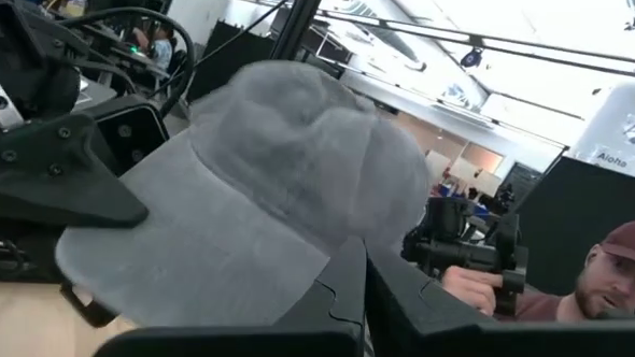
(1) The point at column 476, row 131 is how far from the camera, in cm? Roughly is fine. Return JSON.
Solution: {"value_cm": 436}
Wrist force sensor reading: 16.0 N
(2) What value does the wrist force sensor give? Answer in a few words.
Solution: 16.0 N
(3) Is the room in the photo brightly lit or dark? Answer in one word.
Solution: Bright
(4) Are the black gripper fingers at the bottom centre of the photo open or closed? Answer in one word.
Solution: Closed
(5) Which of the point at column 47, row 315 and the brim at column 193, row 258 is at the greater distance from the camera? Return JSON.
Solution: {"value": "point at column 47, row 315"}
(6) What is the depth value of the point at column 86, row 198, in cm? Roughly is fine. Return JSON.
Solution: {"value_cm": 15}
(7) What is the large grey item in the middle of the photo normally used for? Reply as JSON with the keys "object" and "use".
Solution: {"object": "cap", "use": "worn on the head to shade the face from the sun"}
